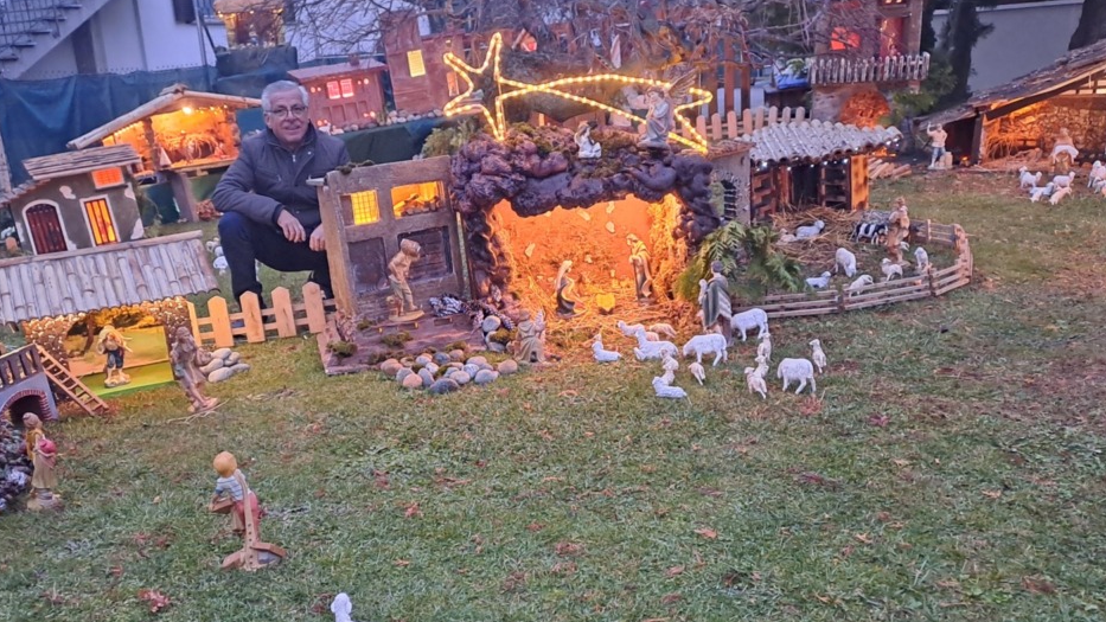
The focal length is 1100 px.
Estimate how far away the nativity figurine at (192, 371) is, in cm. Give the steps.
Opposite edges: (176, 326), (204, 413)
Actual span: about 29.6 cm
Span in the image = sqrt((204 - 176)^2 + (413 - 326)^2) = 91 px
Distance from the camera = focal length * actual span / span in the image = 1100 * 29.6 / 91 = 357.8 cm
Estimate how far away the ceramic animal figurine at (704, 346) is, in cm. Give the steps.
Opposite edges: (681, 348), (727, 348)
Actual span: about 16.0 cm
Span in the image = 727 - 681 = 46 px
Distance from the camera = focal length * actual span / span in the image = 1100 * 16.0 / 46 = 382.6 cm
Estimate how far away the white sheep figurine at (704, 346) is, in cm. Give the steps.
Opposite edges: (681, 348), (727, 348)
Actual span: about 15.9 cm
Span in the image = 727 - 681 = 46 px
Distance from the camera = focal length * actual span / span in the image = 1100 * 15.9 / 46 = 380.2 cm
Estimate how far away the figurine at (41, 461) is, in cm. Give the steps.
Opposite edges: (34, 413), (39, 510)
Actual span: about 26.1 cm
Span in the image = sqrt((39 - 34)^2 + (510 - 413)^2) = 97 px
Distance from the camera = focal length * actual span / span in the image = 1100 * 26.1 / 97 = 296.0 cm
